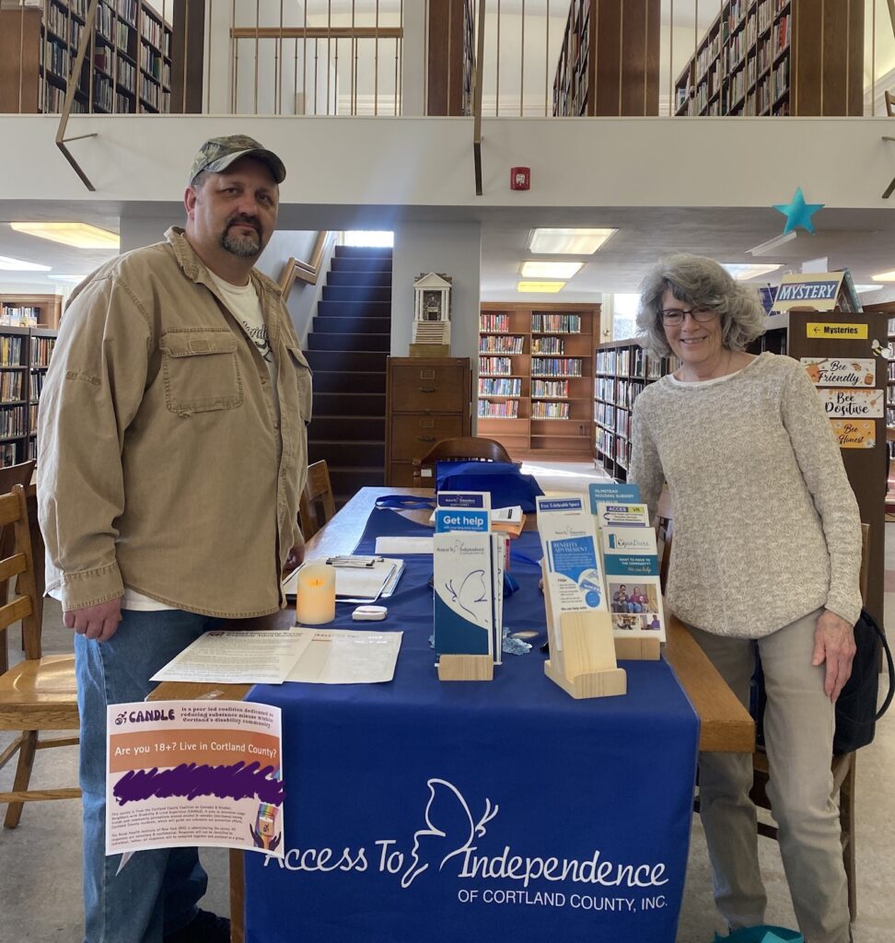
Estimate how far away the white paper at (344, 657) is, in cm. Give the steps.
Opposite edges: (299, 657), (397, 661)
Actual size: about 16.0 cm
Size in the image = sqrt((397 - 299)^2 + (661 - 657)^2) = 98 px
Focal length: about 750 px
Depth = focal length * actual size / size in the image = 750 * 16.0 / 98 = 122.4 cm
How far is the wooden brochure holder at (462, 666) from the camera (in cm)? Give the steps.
Opposite edges: (436, 668), (493, 668)
Actual size: about 8.7 cm
Size in the image = 493 - 436 = 57 px
Depth = focal length * actual size / size in the image = 750 * 8.7 / 57 = 114.5 cm
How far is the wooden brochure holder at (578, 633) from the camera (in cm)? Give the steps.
Opposite edges: (543, 561), (623, 694)
Actual size: about 23.0 cm
Size in the image = sqrt((623 - 543)^2 + (694 - 561)^2) = 155 px
Depth = focal length * actual size / size in the image = 750 * 23.0 / 155 = 111.3 cm
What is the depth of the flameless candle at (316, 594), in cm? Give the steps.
Opposite edges: (315, 562), (315, 626)
Actual size: about 12.2 cm
Size in the image = 626 - 562 = 64 px
Depth = focal length * actual size / size in the image = 750 * 12.2 / 64 = 143.0 cm
